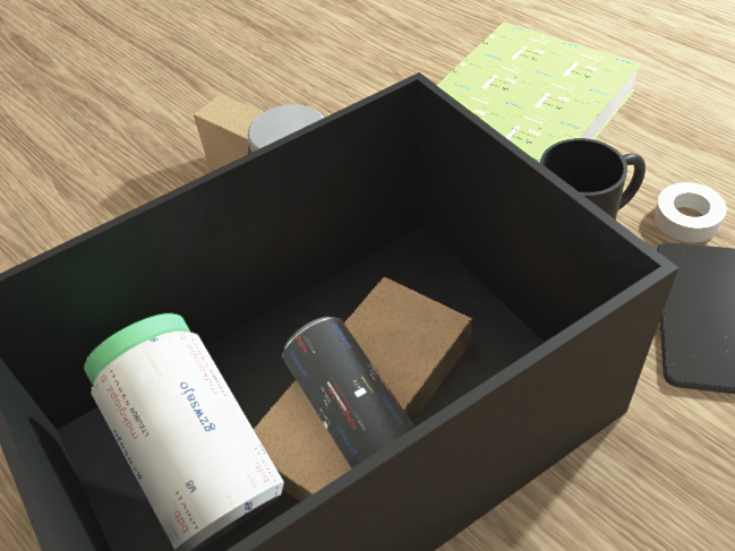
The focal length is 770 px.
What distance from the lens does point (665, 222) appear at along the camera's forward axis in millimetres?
699

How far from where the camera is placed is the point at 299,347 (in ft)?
1.811

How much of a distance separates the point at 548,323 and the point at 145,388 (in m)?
0.314

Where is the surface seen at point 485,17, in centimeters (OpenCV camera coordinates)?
(14.6, -32.2, 96.0)

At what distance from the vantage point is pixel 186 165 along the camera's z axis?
0.820 metres

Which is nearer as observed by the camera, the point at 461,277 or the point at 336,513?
the point at 336,513

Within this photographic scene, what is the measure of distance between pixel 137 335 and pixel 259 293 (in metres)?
0.161

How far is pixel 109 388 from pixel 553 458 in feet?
1.032

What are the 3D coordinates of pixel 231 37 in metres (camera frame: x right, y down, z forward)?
(-0.173, -0.302, 0.974)

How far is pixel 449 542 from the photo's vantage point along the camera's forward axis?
21.12 inches

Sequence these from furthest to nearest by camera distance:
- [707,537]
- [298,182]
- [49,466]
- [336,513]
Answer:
[298,182] → [707,537] → [49,466] → [336,513]

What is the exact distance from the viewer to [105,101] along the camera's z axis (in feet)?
2.975

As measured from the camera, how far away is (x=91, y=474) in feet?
1.927

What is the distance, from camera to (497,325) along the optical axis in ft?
2.133

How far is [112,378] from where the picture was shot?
0.499 m

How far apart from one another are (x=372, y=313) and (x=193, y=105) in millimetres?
405

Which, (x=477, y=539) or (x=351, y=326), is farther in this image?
(x=351, y=326)

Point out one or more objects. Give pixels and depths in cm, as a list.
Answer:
- phone (709,323): 63.0 cm
- jar (181,431): 48.6 cm
- can (344,389): 53.1 cm
